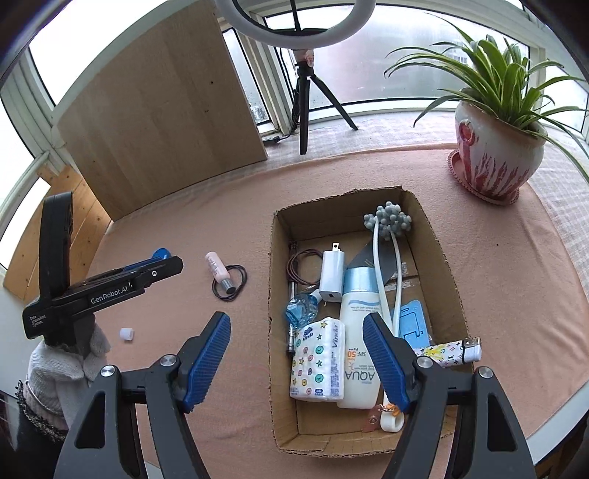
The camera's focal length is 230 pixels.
| the cardboard box @ (429, 258)–pixel (245, 232) distance | 26 cm |
| the cardboard box @ (429, 258) camera distance | 21 cm |
| farthest of pixel (133, 170) and pixel (245, 232) | Pixel (133, 170) |
| distance between pixel (180, 338) and pixel (307, 178) | 33 cm |
| lens-to-pixel (180, 338) distance | 28 cm |
| camera-to-pixel (356, 316) distance | 20 cm |
